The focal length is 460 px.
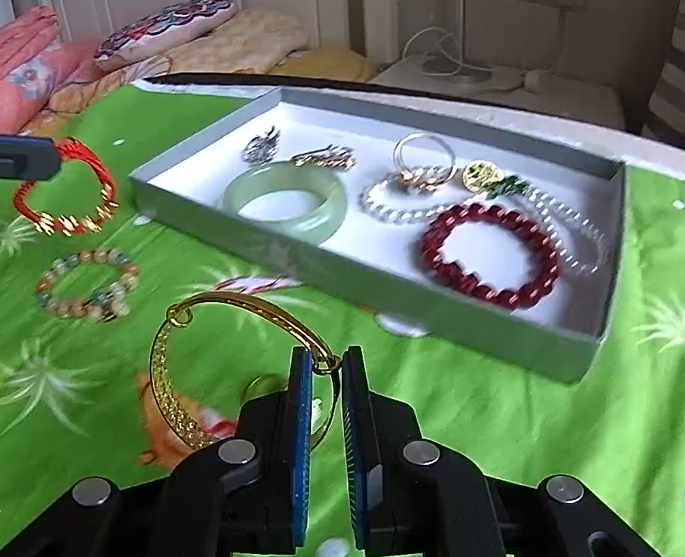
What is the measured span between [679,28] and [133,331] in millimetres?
832

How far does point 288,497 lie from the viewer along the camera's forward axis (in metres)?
0.069

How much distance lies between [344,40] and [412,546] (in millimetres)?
1167

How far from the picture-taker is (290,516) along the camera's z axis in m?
0.065

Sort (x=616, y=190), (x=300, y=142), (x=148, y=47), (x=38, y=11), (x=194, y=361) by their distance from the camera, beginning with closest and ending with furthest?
1. (x=194, y=361)
2. (x=616, y=190)
3. (x=300, y=142)
4. (x=148, y=47)
5. (x=38, y=11)

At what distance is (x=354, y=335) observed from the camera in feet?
0.705

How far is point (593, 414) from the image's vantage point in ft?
0.558

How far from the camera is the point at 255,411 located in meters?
0.096

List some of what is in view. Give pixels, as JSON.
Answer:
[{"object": "gold bangle", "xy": [236, 309]}, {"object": "multicoloured beaded bracelet", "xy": [86, 282]}]

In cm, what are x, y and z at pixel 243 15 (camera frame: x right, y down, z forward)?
(-24.4, -65.6, 100.1)

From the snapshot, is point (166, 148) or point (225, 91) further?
point (225, 91)

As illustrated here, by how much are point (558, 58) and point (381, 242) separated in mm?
892

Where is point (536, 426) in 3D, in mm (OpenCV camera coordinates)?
(79, 61, 171)

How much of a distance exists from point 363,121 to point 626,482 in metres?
0.311

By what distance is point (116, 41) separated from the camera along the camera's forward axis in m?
0.887

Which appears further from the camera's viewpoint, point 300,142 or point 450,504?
point 300,142

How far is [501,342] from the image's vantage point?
0.623ft

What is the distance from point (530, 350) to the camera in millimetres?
182
